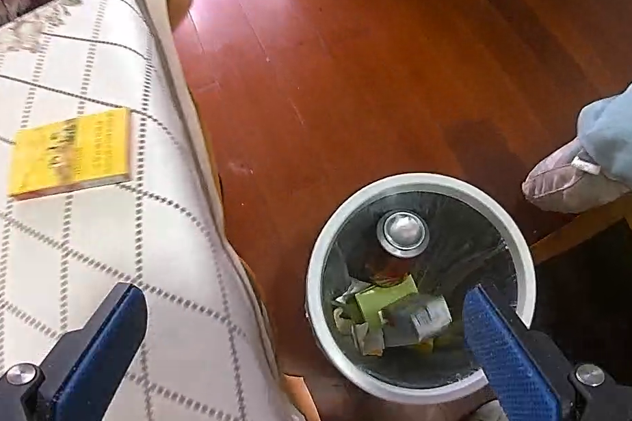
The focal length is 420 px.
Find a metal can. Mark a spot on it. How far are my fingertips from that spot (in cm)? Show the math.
Where the fingertips would meet: at (301, 277), depth ≈ 13.1 cm
Metal can: at (403, 231), depth ≈ 45.9 cm
Ahead = object depth - fingertip depth = 45.9 - 13.1 = 32.8 cm
Right of the fingertips ≈ 11.4 cm
Down from the fingertips ≈ 3.6 cm
Distance = √(ahead² + right² + down²) = √(32.8² + 11.4² + 3.6²) = 34.9 cm
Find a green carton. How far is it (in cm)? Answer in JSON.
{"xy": [385, 297], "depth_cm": 52.8}
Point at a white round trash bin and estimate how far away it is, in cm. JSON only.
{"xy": [320, 251], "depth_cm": 40.9}
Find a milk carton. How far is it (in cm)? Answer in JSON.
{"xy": [426, 316], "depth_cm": 48.5}
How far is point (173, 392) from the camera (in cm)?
21.0
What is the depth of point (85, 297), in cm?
23.2
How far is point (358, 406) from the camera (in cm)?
57.7
